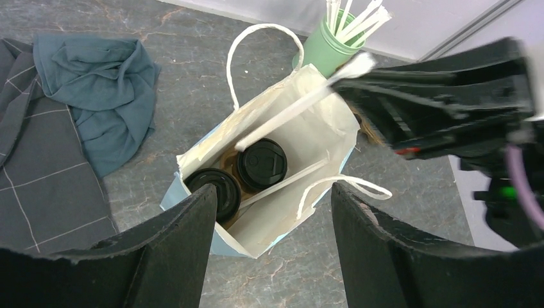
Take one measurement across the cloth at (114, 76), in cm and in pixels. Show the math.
Real size ~ 14.6 cm
Edge pixels: (70, 106), (148, 55)
Size in the image = sqrt((148 - 70)**2 + (106 - 55)**2) = 93 px
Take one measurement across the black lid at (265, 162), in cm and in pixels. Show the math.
Real size ~ 8.3 cm
Edge pixels: (240, 176), (284, 153)
Size in the image = sqrt((284 - 240)**2 + (176 - 153)**2) = 50 px
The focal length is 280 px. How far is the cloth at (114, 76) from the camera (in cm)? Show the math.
Depth = focal length * real size / size in the image = 280 * 14.6 / 93 = 44.0 cm
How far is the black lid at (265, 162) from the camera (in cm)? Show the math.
Depth = focal length * real size / size in the image = 280 * 8.3 / 50 = 46.5 cm
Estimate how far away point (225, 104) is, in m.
0.59
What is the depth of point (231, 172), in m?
0.48
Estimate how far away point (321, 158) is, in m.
0.43
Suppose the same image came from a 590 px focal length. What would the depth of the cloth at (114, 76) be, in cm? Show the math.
Depth = focal length * real size / size in the image = 590 * 14.6 / 93 = 92.6 cm
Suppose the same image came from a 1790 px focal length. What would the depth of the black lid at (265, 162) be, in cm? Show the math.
Depth = focal length * real size / size in the image = 1790 * 8.3 / 50 = 297.1 cm
